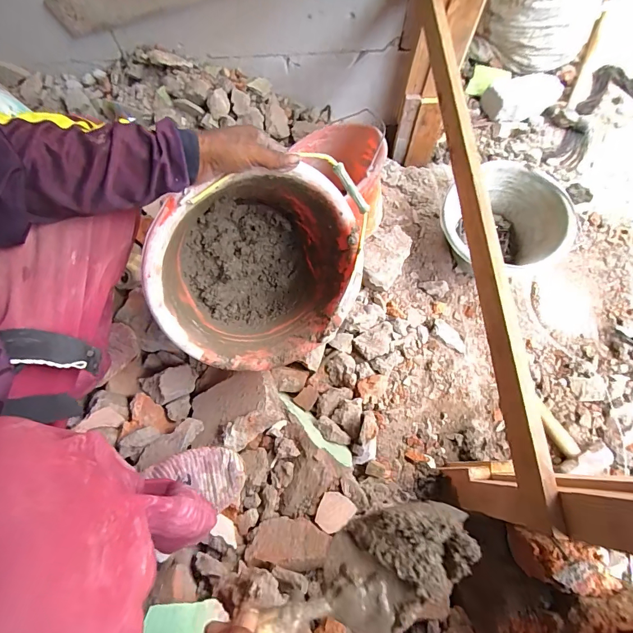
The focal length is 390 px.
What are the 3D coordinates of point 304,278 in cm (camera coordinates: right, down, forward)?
(-2.0, -6.6, 67.6)

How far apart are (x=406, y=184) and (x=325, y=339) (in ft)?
2.018

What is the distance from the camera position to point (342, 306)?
1.916 ft

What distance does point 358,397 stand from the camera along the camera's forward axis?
2.451 ft

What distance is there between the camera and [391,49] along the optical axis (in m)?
0.883

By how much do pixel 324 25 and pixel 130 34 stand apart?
41.6cm

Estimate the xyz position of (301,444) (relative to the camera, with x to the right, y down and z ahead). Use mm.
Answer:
(-25, 211, 636)

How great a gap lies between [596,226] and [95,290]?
1181mm

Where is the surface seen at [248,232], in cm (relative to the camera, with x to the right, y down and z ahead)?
(-11.3, -14.1, 64.2)

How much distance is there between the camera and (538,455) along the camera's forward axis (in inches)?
15.52

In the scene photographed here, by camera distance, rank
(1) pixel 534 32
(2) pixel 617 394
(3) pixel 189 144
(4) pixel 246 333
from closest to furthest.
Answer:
(3) pixel 189 144, (4) pixel 246 333, (2) pixel 617 394, (1) pixel 534 32

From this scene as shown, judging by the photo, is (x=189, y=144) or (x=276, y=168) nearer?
(x=189, y=144)

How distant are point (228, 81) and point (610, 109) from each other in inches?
46.08

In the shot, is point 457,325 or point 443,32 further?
point 457,325

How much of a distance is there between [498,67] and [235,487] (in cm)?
140.0

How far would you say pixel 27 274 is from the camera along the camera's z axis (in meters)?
0.411

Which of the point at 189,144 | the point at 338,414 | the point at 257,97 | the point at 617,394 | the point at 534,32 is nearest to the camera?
the point at 189,144

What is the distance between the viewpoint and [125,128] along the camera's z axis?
40.1 centimetres

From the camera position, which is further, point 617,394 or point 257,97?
point 257,97

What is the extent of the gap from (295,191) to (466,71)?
40.97 inches

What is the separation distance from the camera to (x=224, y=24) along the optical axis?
2.688ft

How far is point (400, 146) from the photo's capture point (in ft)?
3.367

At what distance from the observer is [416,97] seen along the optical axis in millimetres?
900
